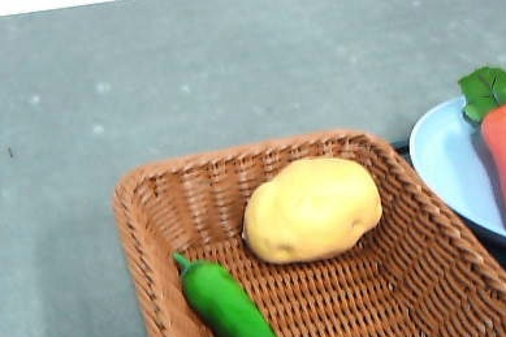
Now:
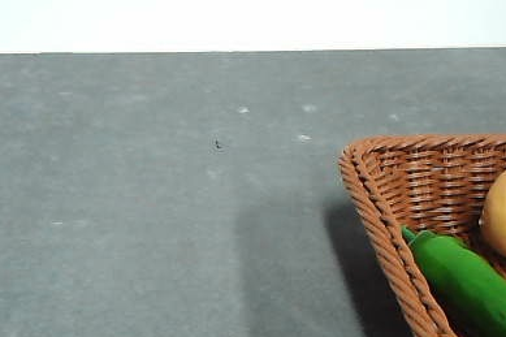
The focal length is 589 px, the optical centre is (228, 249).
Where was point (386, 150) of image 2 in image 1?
[158, 178]
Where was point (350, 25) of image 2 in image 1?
out of view
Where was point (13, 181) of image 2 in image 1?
out of view
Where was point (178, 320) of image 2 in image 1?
out of view
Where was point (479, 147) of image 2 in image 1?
[239, 160]
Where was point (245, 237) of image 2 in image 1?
[45, 270]
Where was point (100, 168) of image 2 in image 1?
out of view
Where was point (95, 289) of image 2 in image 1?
out of view
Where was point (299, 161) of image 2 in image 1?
[94, 163]
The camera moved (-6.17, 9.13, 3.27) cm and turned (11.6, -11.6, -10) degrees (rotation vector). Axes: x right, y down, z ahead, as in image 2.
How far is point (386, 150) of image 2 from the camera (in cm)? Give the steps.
Match in image 1: (158, 178)
Lens distortion: small
Corrected for the turn = (158, 178) rotated by (-11.6, 11.6, 10) degrees = (280, 297)
Disparity in y = 297 - 150 = 147 px
Pixels from centre = 297 - 249 = 48 px
Depth = (focal length * move down - pixels from centre * move ahead) / disparity = (589 * 9.13 - 48 * 3.27) / 147 = (5377.57 - 156.96) / 147 = 5220.61 / 147 = 35.5 cm
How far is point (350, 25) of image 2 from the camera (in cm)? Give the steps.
Match in image 1: out of view, so can't triangulate
Estimated depth ≈ 70.8 cm
